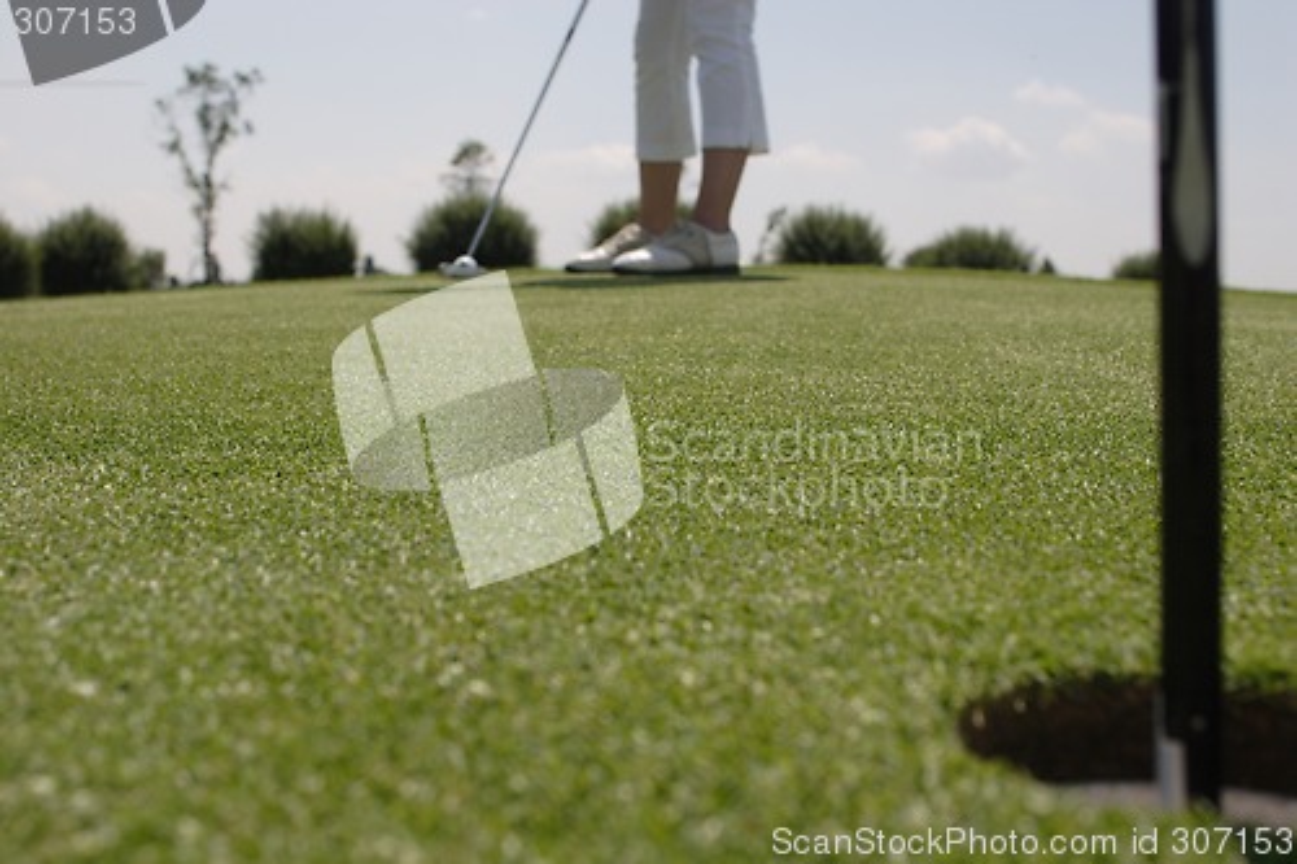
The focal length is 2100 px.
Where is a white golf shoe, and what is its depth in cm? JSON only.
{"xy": [683, 252], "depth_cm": 435.5}
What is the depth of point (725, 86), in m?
4.202
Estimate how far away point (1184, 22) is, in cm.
190.8
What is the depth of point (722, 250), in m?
4.355
